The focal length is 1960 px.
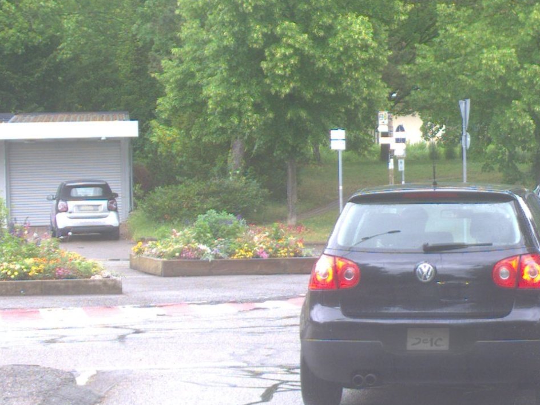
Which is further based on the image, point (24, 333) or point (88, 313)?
point (88, 313)

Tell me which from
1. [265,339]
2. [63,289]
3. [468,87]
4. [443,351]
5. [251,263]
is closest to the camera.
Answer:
[443,351]

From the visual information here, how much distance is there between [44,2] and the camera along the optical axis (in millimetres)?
72148

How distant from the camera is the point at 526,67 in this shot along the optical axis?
51150mm

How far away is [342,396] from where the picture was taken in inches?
484

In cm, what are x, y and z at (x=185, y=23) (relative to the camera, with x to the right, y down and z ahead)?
(-263, -552, 6078)

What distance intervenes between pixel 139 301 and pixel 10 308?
1602 millimetres

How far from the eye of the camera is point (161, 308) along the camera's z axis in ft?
76.1

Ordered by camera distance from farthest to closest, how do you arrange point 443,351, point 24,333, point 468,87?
point 468,87 > point 24,333 > point 443,351

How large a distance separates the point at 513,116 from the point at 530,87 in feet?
2.91

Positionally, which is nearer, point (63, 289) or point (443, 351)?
point (443, 351)

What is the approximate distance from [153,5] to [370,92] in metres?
27.3

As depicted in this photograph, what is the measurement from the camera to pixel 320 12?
48443 millimetres

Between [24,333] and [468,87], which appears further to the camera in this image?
[468,87]

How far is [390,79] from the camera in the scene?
50402mm

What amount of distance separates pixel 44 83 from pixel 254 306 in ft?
165

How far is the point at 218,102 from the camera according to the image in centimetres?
5170

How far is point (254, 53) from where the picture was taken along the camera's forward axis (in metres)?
48.2

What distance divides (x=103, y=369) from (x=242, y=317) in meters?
6.21

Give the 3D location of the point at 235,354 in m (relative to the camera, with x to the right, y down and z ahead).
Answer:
(-0.29, 1.29, 16.65)

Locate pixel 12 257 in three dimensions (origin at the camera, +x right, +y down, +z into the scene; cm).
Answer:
(-332, 70, 2549)

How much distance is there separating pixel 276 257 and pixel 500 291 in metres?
17.5

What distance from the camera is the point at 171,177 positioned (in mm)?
58820
